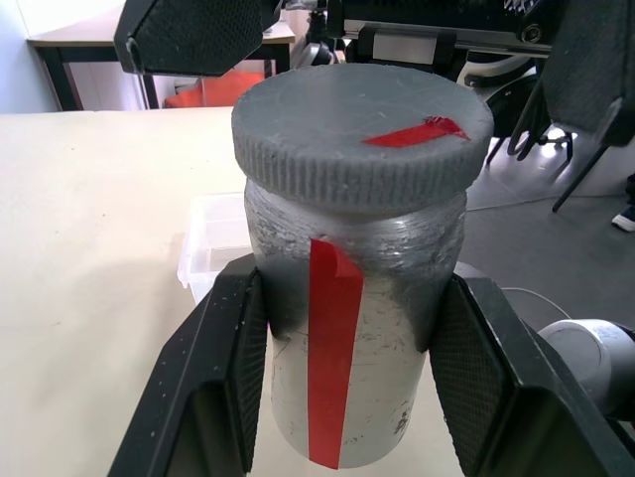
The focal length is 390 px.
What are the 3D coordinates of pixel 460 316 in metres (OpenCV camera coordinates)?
(0.028, 0.015, 0.075)

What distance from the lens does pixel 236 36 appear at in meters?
0.092

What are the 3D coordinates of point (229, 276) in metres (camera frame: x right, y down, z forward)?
(-0.018, 0.008, 0.079)

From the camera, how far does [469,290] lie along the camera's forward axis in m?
0.075

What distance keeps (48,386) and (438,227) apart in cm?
26.6

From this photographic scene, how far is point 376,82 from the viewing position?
0.264 feet

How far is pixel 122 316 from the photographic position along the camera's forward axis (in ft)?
0.934

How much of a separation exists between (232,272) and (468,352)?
4.8 centimetres

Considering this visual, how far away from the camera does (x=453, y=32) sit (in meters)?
0.106

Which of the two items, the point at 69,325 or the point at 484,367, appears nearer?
the point at 484,367

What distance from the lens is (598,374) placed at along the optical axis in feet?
1.073

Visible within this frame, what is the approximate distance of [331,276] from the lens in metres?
0.068

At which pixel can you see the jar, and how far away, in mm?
(342,329), 74 mm

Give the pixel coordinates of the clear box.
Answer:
(214,243)

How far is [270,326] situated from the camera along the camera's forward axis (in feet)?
0.292

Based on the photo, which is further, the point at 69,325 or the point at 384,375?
the point at 69,325

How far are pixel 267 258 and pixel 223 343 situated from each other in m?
0.018

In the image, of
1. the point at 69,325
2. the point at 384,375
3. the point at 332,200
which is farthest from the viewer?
the point at 69,325
